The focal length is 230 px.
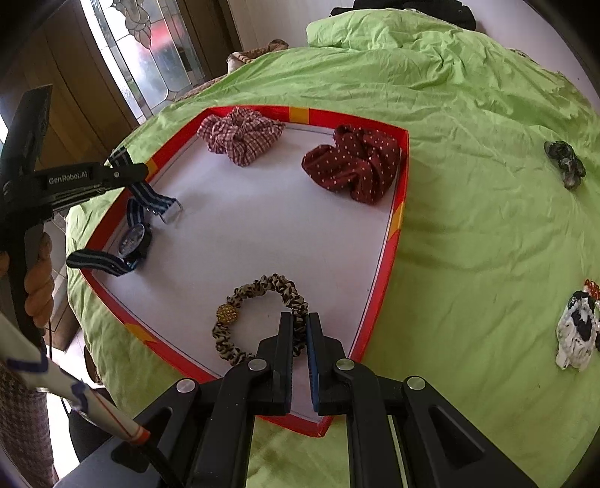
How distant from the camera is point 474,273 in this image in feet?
0.454

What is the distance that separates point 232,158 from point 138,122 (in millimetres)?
812

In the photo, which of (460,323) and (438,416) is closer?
(438,416)

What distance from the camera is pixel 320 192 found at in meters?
0.185

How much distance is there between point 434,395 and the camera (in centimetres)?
5.5

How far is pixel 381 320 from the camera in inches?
5.34

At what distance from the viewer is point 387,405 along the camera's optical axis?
0.061m

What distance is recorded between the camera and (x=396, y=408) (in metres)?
0.059

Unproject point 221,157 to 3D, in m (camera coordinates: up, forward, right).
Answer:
(0.113, 0.229, -0.083)

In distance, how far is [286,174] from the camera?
0.658 ft

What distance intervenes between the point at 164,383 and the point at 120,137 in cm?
91.7

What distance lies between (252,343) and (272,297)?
3.2 centimetres

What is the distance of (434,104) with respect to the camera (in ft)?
0.893

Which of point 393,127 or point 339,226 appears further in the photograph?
point 393,127

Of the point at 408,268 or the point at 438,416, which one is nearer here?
the point at 438,416

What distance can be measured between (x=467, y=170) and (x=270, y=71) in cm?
44.0

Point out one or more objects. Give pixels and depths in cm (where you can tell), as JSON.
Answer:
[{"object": "leopard-print hair band", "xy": [263, 285]}, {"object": "checked scrunchie", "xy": [240, 135], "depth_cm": 19.7}, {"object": "red-rimmed tray", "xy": [398, 214], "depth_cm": 14.3}, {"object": "red dotted scrunchie", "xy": [353, 165], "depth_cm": 16.5}, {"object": "watch", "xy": [135, 237], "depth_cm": 17.5}, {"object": "dark scrunchie", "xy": [564, 161]}]

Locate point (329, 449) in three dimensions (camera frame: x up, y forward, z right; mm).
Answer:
(-108, 97, 19)
